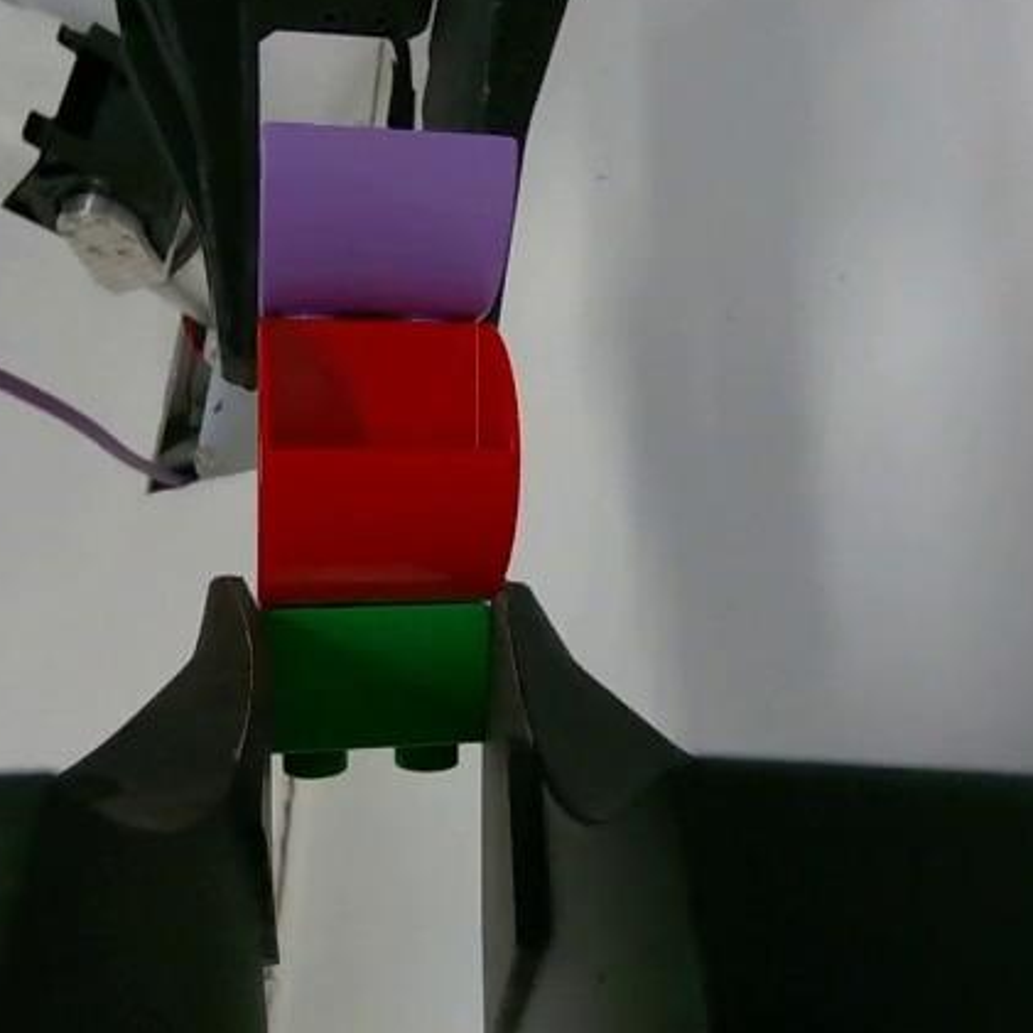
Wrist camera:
the purple-blue bin aperture needed:
0.03 m
the purple-blue bin camera depth:
0.12 m
